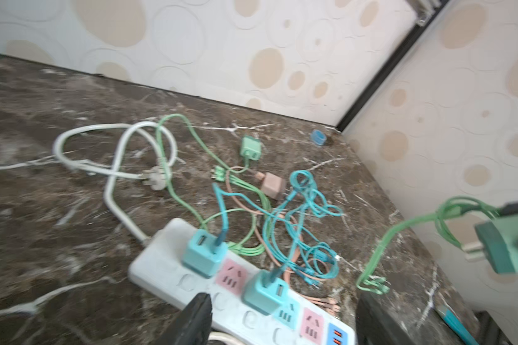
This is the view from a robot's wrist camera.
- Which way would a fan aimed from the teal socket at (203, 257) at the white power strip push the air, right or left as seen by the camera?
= right
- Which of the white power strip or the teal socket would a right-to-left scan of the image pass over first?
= the white power strip
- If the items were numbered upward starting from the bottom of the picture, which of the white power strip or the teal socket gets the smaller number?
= the white power strip
